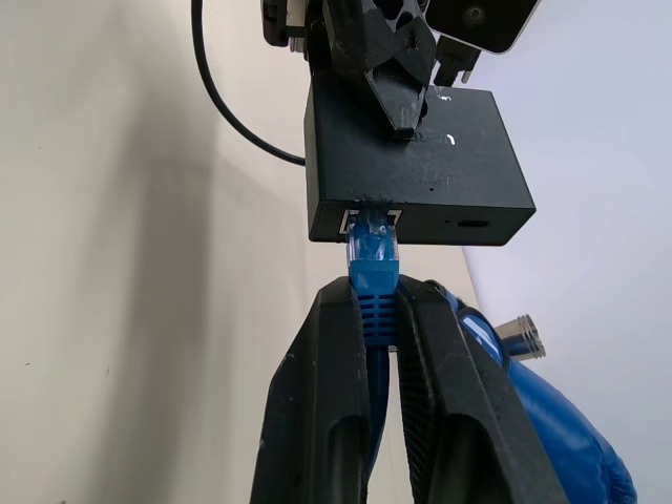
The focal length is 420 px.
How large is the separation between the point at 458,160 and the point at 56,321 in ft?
0.500

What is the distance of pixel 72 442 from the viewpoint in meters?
0.145

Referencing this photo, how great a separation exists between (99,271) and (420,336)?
15.5cm

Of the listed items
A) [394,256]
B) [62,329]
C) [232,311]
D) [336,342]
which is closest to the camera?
[336,342]

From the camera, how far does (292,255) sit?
29.8 cm

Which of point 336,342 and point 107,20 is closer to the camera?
point 336,342

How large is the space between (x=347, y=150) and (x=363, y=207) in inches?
0.63

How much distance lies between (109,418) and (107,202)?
9.6 centimetres

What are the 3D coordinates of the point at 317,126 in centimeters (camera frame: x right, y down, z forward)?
(-0.3, -3.2, 10.7)

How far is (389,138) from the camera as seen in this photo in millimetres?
109

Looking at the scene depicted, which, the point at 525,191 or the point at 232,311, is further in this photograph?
the point at 232,311

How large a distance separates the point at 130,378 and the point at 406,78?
15.4cm

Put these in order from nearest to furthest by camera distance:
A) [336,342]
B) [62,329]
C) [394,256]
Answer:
[336,342]
[394,256]
[62,329]

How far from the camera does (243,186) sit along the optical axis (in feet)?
0.929

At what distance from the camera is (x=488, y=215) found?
0.108m

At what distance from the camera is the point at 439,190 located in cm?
10.4

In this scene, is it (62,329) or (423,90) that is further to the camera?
(62,329)

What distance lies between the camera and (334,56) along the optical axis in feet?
0.387

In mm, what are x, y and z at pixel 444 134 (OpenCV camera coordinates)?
(32, -33, 116)

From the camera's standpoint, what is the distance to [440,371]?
0.064m

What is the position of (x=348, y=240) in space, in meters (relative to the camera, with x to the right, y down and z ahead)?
(0.004, -0.003, 0.099)

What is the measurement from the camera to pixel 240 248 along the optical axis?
0.257m

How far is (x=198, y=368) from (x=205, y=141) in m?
0.148
